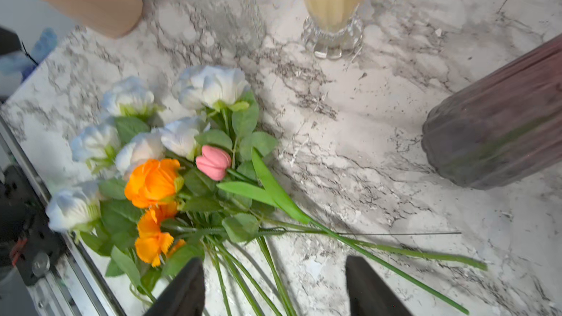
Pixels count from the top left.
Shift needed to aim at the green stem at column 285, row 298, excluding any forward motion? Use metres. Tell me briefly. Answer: Adjust 0.017m to the right and 0.198m down.
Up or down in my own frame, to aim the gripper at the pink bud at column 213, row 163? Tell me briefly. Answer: It's down.
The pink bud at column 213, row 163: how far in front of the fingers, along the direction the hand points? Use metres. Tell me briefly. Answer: Roughly 0.181m.
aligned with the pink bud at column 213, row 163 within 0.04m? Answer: No
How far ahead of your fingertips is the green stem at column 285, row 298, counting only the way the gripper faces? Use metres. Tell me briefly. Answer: Around 0.112m to go.
